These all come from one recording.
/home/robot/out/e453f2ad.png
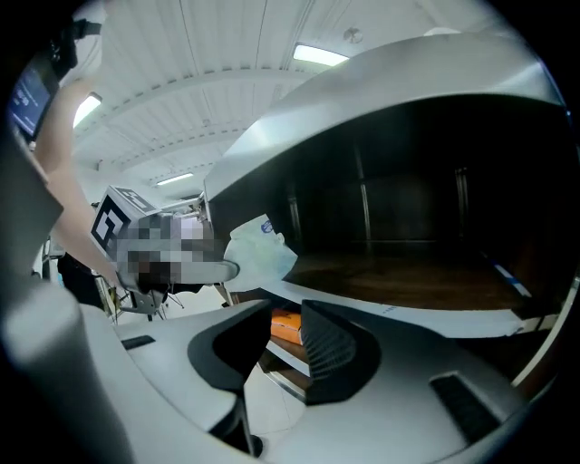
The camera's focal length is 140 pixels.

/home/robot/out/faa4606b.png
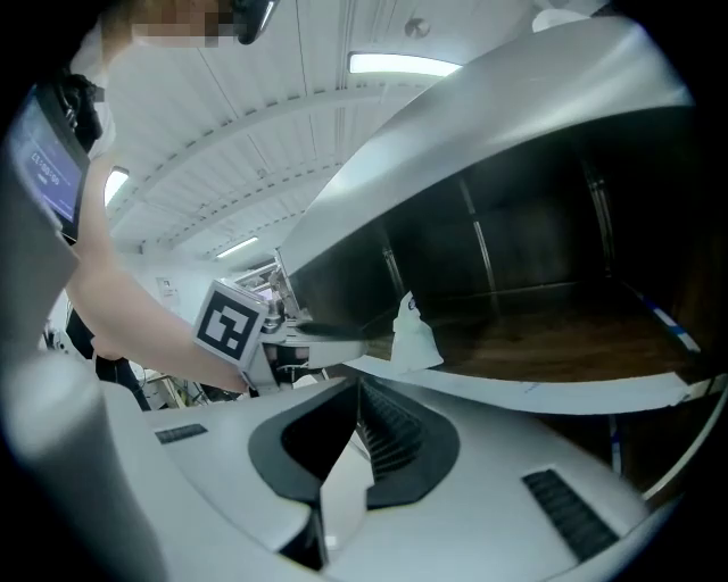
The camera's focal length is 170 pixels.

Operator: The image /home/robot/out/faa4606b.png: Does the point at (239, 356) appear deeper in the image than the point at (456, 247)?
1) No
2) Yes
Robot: 1
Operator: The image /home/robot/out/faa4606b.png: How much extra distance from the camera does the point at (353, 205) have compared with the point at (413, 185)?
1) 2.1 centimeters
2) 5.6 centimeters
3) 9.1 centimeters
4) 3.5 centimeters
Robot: 2
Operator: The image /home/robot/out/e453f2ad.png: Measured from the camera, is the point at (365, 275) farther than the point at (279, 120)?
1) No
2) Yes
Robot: 2
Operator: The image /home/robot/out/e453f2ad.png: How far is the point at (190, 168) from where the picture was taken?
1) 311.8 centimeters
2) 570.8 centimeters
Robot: 1
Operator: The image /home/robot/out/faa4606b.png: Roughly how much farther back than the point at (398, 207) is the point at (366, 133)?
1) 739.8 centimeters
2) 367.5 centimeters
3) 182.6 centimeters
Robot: 3
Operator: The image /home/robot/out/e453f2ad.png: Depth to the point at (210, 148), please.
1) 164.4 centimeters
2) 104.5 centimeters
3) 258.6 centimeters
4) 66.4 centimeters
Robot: 3
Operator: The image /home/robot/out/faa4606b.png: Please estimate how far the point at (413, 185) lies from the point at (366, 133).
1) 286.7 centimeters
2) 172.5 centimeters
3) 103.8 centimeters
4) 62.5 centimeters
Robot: 1
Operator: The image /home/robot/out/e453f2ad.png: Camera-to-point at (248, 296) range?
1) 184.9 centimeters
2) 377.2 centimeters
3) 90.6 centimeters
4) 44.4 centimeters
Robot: 4
